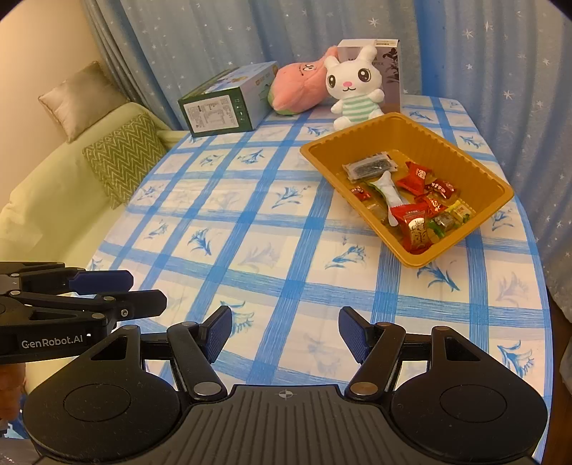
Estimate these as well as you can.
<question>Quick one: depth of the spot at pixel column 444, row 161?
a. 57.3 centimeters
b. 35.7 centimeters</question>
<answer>b. 35.7 centimeters</answer>
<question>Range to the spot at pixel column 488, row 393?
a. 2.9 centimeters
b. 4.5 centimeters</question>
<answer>b. 4.5 centimeters</answer>
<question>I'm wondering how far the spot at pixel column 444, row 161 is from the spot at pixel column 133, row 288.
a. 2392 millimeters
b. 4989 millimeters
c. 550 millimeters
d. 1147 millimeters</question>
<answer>c. 550 millimeters</answer>
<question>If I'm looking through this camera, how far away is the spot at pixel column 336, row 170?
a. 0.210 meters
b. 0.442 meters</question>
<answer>b. 0.442 meters</answer>
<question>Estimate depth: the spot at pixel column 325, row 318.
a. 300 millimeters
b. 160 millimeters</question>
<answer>a. 300 millimeters</answer>
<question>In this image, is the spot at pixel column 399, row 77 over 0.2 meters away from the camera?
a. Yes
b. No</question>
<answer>a. Yes</answer>
